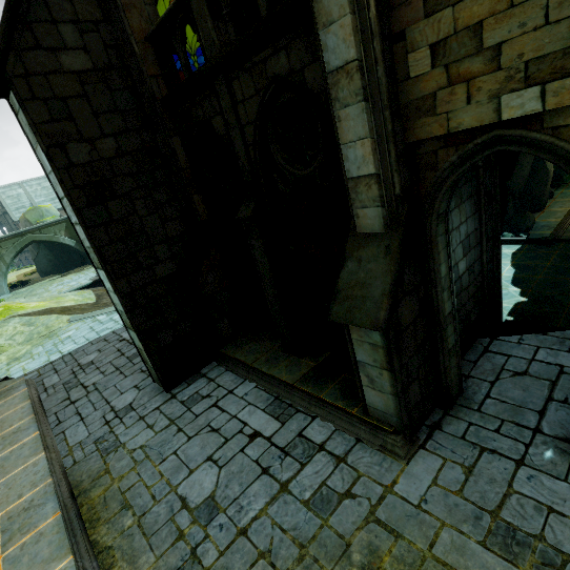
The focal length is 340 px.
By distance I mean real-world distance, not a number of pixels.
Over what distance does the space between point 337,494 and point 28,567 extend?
16.1 feet

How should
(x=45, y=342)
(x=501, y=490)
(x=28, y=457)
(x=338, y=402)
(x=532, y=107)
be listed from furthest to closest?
(x=45, y=342), (x=28, y=457), (x=338, y=402), (x=501, y=490), (x=532, y=107)

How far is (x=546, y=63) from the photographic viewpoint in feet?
10.9

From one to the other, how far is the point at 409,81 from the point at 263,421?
6.36 meters

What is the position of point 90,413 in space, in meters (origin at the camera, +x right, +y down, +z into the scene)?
(-5.29, 3.52, 8.95)

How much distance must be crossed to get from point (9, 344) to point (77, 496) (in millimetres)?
13530

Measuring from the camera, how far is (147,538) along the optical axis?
525 cm

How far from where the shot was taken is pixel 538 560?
3825 millimetres

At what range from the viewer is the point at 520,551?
3934 mm

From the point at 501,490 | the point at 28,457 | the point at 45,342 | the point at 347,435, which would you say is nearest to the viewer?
the point at 501,490

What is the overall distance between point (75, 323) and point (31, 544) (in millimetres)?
13395

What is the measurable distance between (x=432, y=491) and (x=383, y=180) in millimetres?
4462

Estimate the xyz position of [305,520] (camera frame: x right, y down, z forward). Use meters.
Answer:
(0.30, 3.49, 4.90)

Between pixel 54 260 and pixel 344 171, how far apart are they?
36.7 meters

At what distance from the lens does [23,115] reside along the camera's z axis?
6.63 metres

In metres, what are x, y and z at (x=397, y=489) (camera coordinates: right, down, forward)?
(1.67, 3.06, 4.97)

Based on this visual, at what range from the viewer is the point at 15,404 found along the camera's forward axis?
9978 millimetres

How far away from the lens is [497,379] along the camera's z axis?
6422mm

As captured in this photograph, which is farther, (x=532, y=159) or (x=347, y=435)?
(x=532, y=159)

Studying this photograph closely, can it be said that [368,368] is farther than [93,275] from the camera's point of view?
No

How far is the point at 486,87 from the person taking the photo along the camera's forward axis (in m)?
3.71

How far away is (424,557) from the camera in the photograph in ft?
13.5

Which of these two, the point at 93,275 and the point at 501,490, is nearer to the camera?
the point at 501,490
